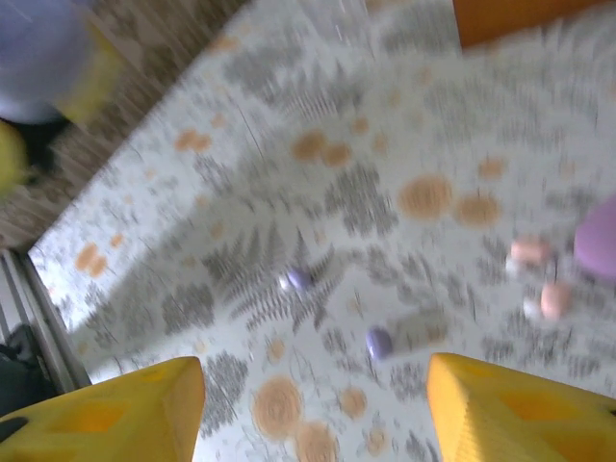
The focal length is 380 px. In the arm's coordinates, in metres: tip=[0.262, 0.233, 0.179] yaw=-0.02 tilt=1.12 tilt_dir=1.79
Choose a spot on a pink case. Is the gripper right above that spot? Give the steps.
Pink case: at (601, 236)
Going straight down, the gripper lands at: (442, 441)
Gap right in the image ≈ 0.111 m
Gap up in the image ≈ 0.090 m
Image right, in the arm's axes = (cos(yaw), sin(yaw)) = (cos(-0.02), sin(-0.02)) = (1.000, -0.020)
Image up, in the arm's axes = (-sin(yaw), cos(yaw)) = (0.020, 1.000)
Move = gap right · image right + gap up · image up = 0.111 · (1.000, -0.020) + 0.090 · (0.020, 1.000) = (0.113, 0.088) m
Goal = tip + move = (0.262, 0.233) + (0.113, 0.088) = (0.375, 0.321) m
Length of the move = √(0.113² + 0.088²) = 0.143 m
Lined up (within 0.02 m)? 0.143 ≥ 0.02, so no
